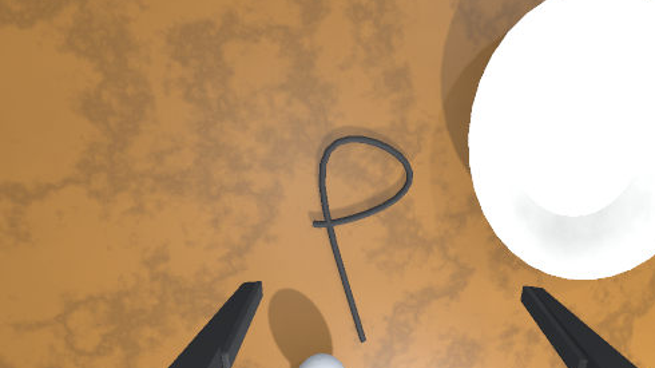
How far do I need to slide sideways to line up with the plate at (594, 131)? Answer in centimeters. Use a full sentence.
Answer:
I need to move sideways to line up with the plate at (594, 131), and the move is 15.5 centimeters to the right.
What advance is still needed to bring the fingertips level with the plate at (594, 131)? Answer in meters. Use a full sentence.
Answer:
In the gripper's forward direction, the gap from the tips to the plate at (594, 131) measures 0.158 meters.
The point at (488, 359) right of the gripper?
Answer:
Yep.
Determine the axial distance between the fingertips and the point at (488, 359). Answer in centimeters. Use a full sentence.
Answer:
The axial distance from the jaws to the point at (488, 359) is 11.2 centimeters.
